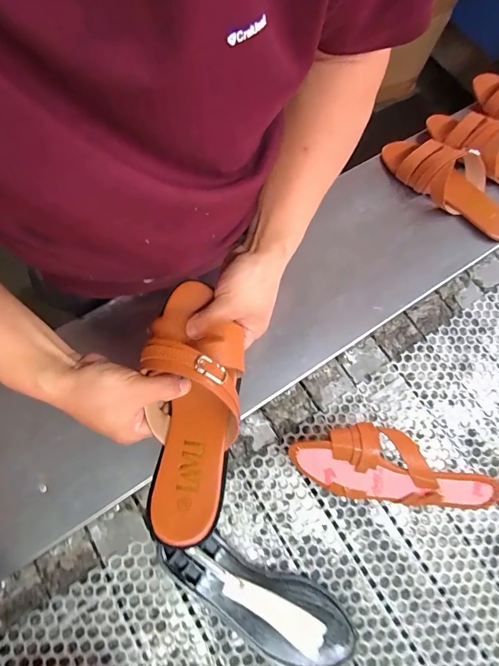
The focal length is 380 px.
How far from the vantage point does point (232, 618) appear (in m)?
0.453

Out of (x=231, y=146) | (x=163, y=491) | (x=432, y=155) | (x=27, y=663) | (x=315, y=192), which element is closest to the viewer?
(x=231, y=146)

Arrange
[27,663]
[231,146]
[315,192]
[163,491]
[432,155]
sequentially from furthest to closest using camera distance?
[432,155] → [27,663] → [315,192] → [163,491] → [231,146]

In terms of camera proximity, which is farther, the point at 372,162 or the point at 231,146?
the point at 372,162

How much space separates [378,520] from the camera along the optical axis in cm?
49.9

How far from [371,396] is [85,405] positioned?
0.381m

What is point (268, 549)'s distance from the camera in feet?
1.588

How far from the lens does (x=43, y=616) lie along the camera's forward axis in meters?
0.454

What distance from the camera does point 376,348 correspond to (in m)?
0.565

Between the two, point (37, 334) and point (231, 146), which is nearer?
point (231, 146)

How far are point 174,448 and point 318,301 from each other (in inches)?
12.30

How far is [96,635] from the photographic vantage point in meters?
0.445

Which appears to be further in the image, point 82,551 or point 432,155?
point 432,155

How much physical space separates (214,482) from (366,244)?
422 millimetres

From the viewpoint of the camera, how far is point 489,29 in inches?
51.55

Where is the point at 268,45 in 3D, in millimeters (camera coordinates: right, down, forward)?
(11, -167, 216)

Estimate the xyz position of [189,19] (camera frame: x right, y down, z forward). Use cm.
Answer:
(-2.9, -15.2, 17.9)

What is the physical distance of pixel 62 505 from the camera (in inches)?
18.60

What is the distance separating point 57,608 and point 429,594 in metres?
0.445

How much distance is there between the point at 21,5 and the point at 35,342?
262mm

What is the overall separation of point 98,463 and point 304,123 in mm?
458

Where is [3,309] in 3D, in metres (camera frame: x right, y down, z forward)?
(-0.224, -0.022, 0.344)

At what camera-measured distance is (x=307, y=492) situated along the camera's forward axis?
50.2 centimetres
